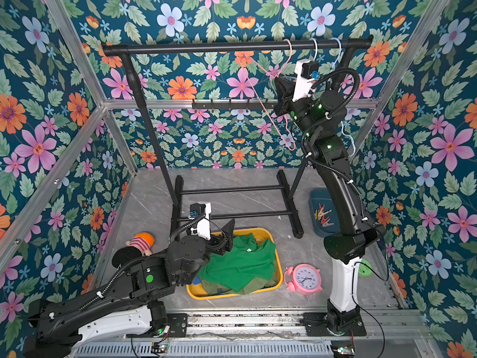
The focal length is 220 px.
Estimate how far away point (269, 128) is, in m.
1.076
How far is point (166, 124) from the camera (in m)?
1.045
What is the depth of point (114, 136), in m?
1.062
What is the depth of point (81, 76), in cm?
84.2
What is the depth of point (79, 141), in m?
0.784
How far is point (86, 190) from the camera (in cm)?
88.3
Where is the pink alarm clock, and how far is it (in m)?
(298, 279), 0.831 m
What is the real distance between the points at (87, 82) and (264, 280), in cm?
101.4
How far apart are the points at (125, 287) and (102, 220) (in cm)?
65.6
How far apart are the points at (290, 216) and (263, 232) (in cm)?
18.2
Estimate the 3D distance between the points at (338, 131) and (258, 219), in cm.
59.4
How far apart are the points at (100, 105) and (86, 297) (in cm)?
80.6
